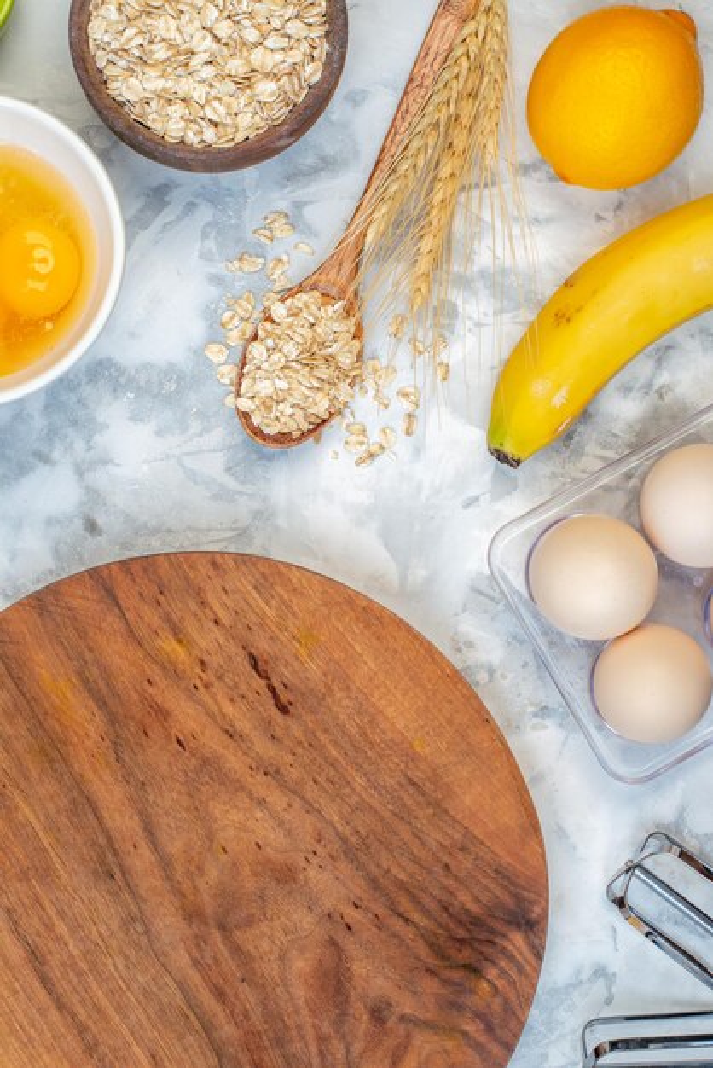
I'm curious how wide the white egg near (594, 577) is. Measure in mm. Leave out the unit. 44
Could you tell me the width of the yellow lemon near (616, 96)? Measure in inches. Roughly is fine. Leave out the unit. 2
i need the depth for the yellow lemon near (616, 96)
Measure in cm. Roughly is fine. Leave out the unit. 68
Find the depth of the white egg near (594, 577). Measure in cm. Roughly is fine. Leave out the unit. 68
